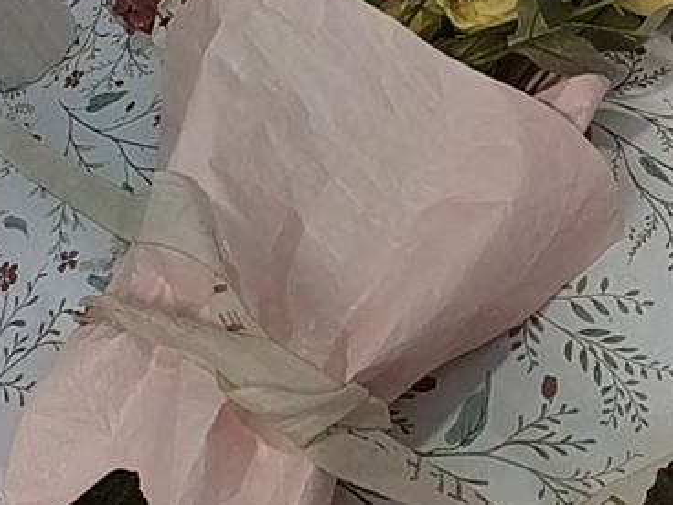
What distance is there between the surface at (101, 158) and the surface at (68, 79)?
The surface at (101, 158) and the surface at (68, 79) are 4.1 inches apart.
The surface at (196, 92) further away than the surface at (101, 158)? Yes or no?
No.
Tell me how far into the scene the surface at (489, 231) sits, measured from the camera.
The depth of the surface at (489, 231) is 7.7 inches.
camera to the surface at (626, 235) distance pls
Looking through the camera, the surface at (626, 235) is about 9.9 inches away.
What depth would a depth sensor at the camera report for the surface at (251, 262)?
By my estimate, the surface at (251, 262) is 7.5 inches from the camera.
